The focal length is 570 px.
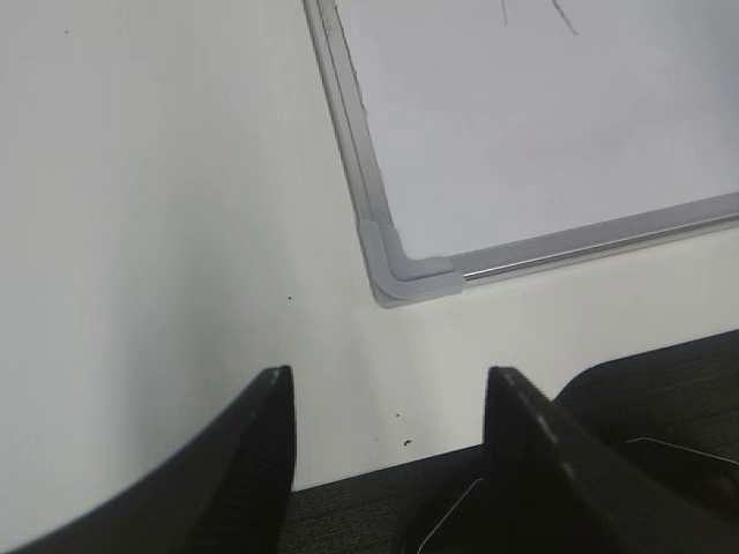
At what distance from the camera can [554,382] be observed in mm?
305

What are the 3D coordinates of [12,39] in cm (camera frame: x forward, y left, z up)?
(36.3, 22.7, 13.9)

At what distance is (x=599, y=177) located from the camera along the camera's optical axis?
1.090ft

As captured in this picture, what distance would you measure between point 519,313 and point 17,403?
271 mm

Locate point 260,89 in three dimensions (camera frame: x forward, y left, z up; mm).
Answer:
(354, 68, 105)

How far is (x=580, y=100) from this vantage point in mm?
346

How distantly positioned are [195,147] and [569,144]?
0.732ft

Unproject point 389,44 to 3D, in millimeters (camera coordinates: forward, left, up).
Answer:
(357, -13, 134)

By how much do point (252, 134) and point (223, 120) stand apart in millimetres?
20

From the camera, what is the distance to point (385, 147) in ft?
1.11

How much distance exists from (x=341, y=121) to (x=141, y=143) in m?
0.12

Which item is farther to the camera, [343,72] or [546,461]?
[343,72]

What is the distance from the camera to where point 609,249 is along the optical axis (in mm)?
323

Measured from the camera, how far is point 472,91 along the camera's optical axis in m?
0.35

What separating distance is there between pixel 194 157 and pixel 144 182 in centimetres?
3.2

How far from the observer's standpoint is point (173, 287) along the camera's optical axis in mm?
318

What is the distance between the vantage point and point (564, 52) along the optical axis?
35.6 cm

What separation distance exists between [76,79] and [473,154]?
249mm

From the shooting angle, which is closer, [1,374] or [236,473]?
[236,473]

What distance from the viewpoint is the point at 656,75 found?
0.35m
